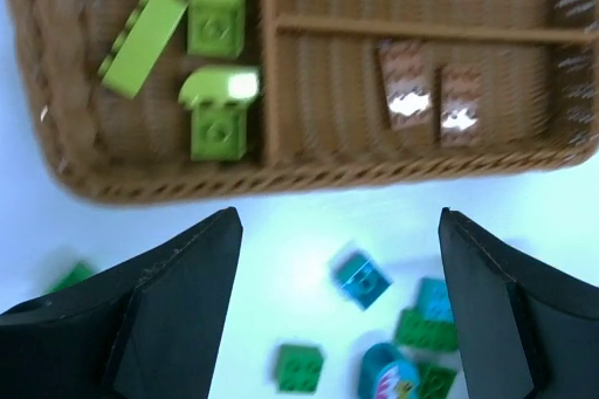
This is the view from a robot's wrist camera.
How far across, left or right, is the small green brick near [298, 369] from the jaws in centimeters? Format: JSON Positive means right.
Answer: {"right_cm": -4.0}
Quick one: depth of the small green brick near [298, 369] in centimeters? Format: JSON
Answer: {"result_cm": 35.4}
